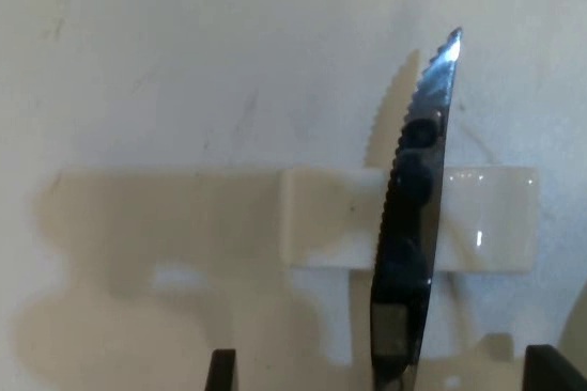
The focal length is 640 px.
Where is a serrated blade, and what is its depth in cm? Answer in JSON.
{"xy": [410, 228], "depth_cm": 18.3}
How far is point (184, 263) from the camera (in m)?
0.214
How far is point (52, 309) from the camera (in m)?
0.218
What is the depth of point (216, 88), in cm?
20.8
